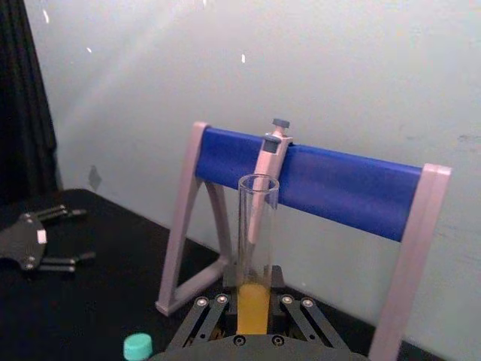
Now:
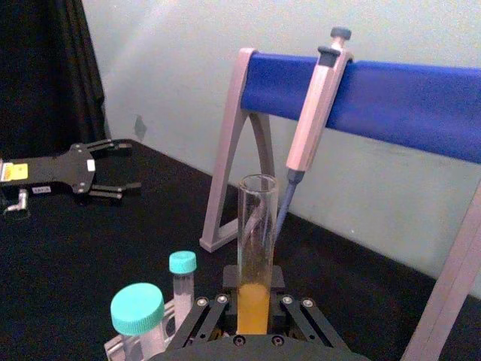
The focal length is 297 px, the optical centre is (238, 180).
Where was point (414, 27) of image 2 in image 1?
[344, 110]
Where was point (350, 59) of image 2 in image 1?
[290, 143]
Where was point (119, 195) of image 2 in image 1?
[72, 268]
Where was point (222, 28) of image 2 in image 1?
[177, 93]
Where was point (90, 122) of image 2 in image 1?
[40, 172]
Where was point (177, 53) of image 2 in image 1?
[134, 111]
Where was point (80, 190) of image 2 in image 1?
[29, 266]
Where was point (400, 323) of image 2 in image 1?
out of view
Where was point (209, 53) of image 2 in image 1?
[165, 114]
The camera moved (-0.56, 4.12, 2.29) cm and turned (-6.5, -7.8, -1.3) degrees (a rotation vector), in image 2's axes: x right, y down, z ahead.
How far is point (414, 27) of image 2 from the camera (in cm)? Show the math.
Same point in image 1: (344, 110)
Lens distortion: small
Corrected for the turn = (344, 110) rotated by (6.5, 7.8, 1.3) degrees = (399, 71)
Shift in y = 71 - 27 = 44 px
Pixels from centre = 71 - 180 = -109 px
Depth = (focal length * move down - pixels from centre * move ahead) / shift = (297 * 4.12 - (-109) * 2.29) / 44 = (1223.64 - (-249.61)) / 44 = 1473.25 / 44 = 33.5 cm
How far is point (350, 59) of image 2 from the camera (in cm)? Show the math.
Same point in image 1: (290, 143)
Lens distortion: small
Corrected for the turn = (290, 143) rotated by (6.5, 7.8, 1.3) degrees = (336, 108)
Shift in y = 108 - 59 = 49 px
Pixels from centre = 108 - 180 = -72 px
Depth = (focal length * move down - pixels from centre * move ahead) / shift = (297 * 4.12 - (-72) * 2.29) / 49 = (1223.64 - (-164.88)) / 49 = 1388.52 / 49 = 28.3 cm
